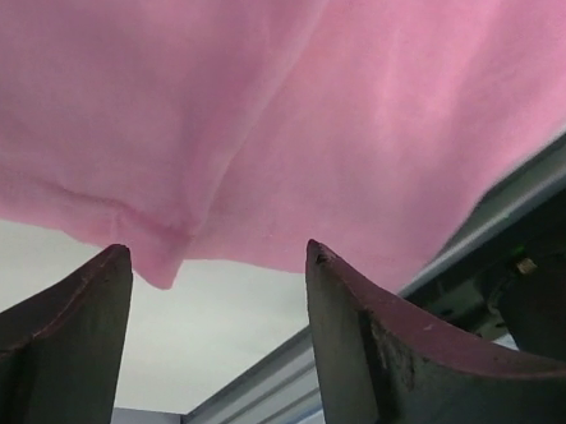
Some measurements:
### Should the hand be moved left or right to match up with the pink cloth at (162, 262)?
Left.

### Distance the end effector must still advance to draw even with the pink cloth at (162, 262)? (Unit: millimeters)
~29 millimeters.

